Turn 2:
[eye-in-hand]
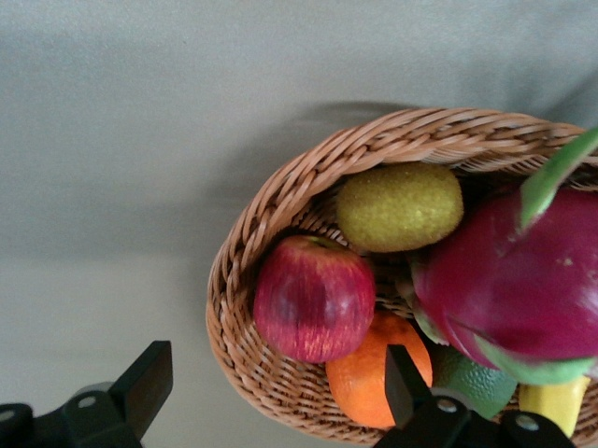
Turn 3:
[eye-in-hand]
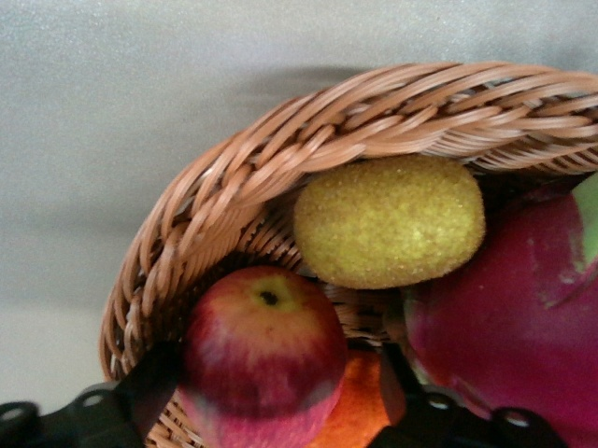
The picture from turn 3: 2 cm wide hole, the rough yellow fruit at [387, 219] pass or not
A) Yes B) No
B
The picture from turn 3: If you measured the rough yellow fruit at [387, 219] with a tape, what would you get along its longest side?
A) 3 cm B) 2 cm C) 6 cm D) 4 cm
C
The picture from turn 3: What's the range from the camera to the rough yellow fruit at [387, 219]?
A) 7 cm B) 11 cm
B
